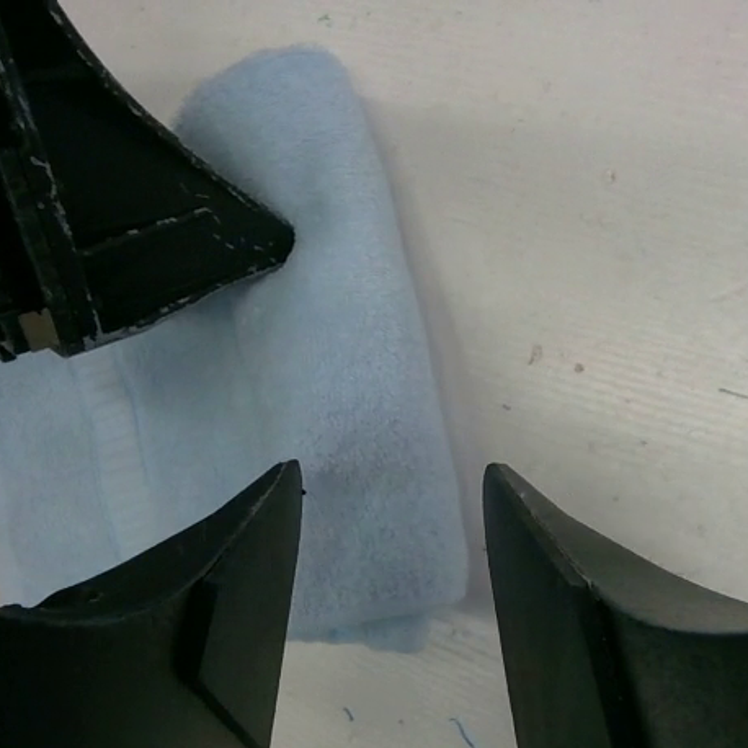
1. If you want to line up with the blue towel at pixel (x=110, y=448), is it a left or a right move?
Hmm, left.
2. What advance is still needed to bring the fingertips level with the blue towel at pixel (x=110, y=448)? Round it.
Around 7 centimeters to go.
